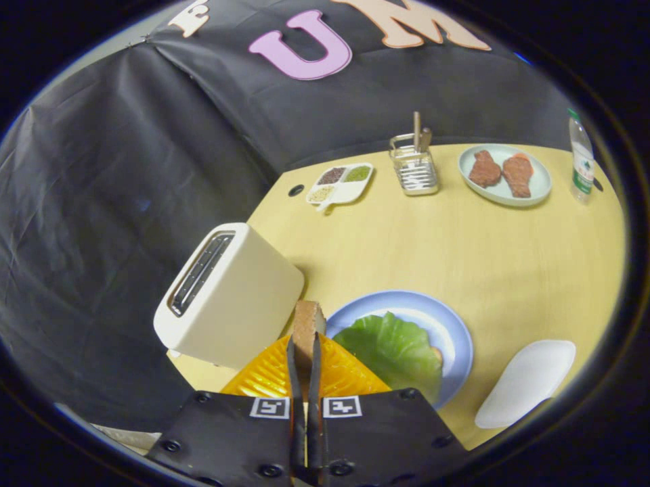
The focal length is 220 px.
* **estimated depth of the surface at [349, 398]:** 0.065 m
* **camera-to-surface at [477, 191] distance:** 0.327 m
* **farthest of the surface at [384, 136] and the surface at [270, 366]:** the surface at [384, 136]
* **the surface at [422, 297] distance from lens:** 0.257 m
* **depth at the surface at [147, 166]:** 0.551 m
